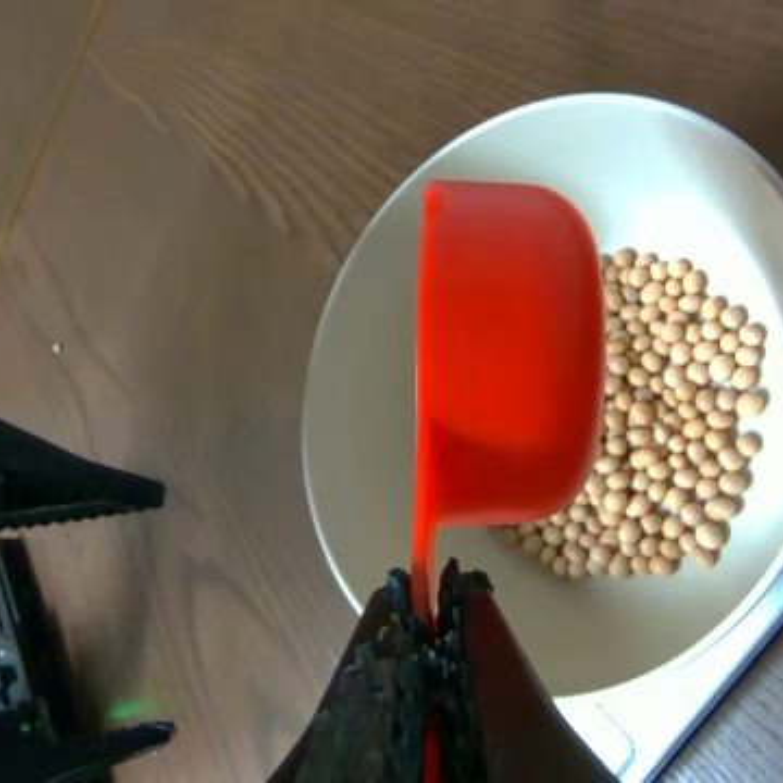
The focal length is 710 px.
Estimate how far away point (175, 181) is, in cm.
57.4
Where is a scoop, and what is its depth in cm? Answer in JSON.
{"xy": [512, 318], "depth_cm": 9.7}
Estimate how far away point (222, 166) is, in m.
0.527
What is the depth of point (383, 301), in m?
0.254
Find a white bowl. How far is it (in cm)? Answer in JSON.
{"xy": [670, 185], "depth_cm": 20.7}
